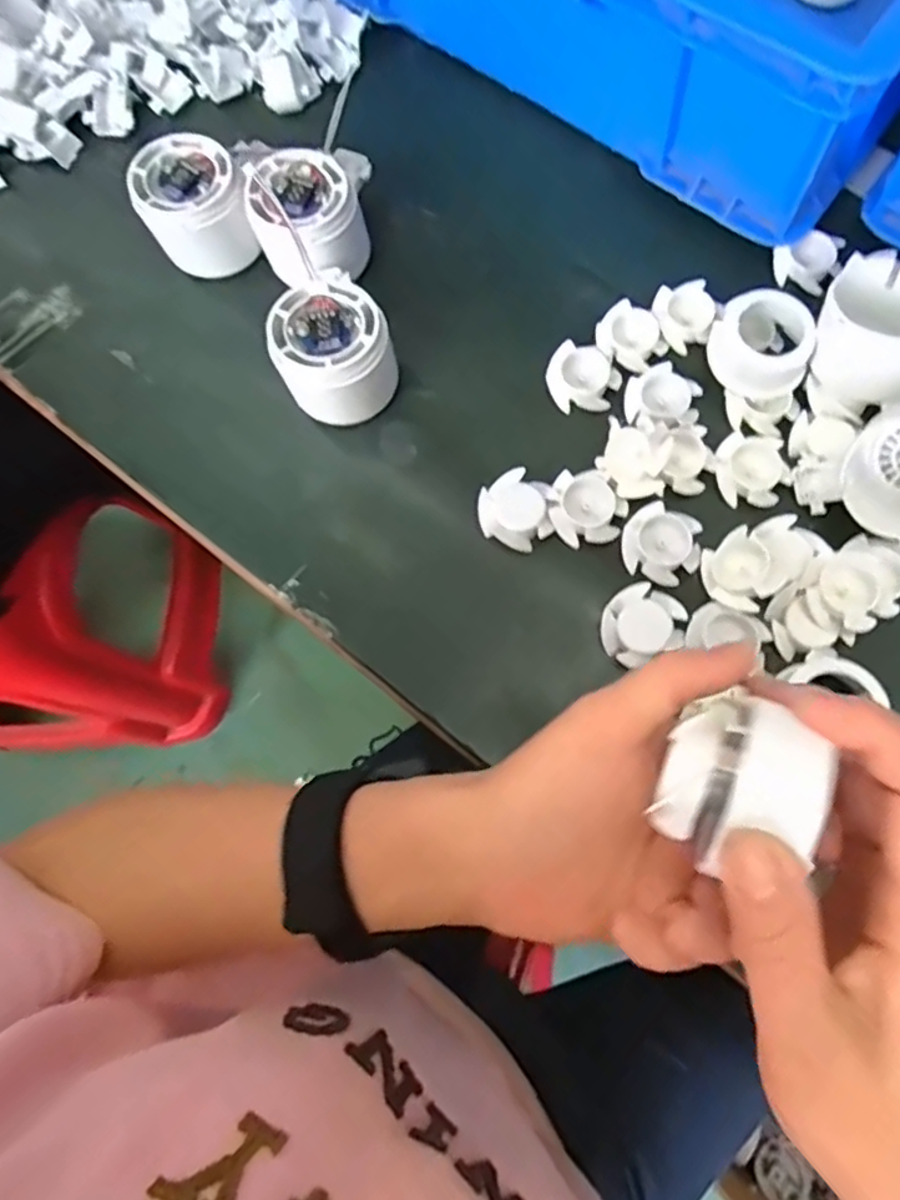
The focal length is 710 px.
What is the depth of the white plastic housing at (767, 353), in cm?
38.6
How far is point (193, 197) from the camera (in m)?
0.383
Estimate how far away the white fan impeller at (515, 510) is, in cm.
36.8
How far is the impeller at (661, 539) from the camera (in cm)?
36.8
